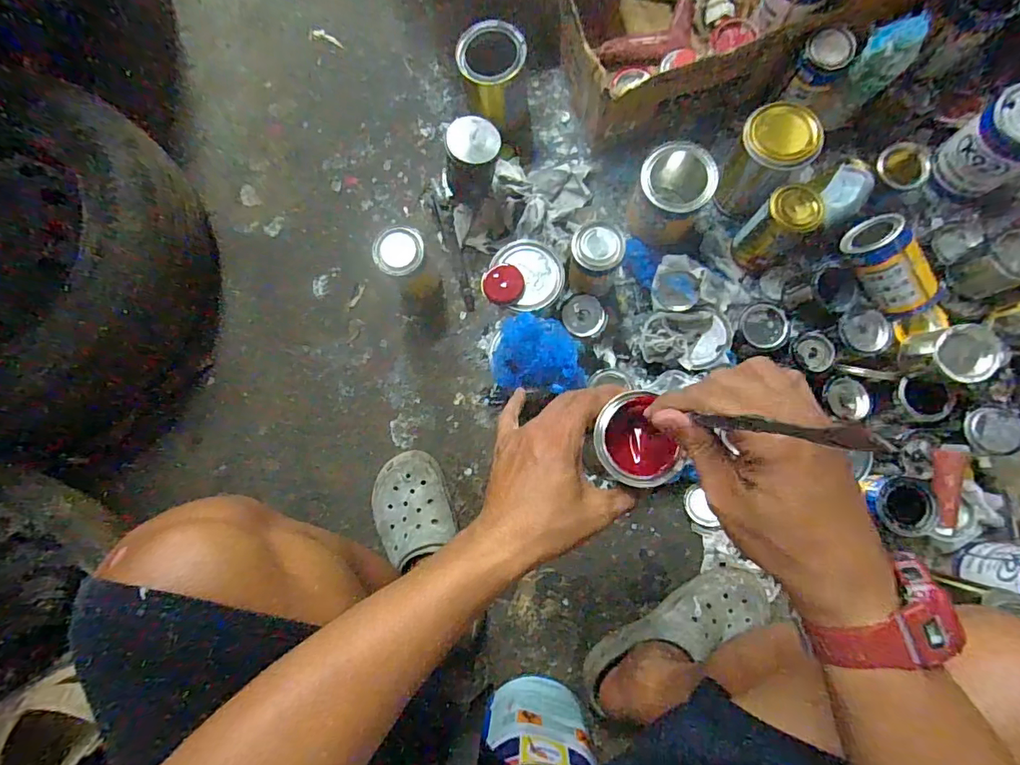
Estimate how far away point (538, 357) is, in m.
0.604
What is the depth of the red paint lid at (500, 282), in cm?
66.4
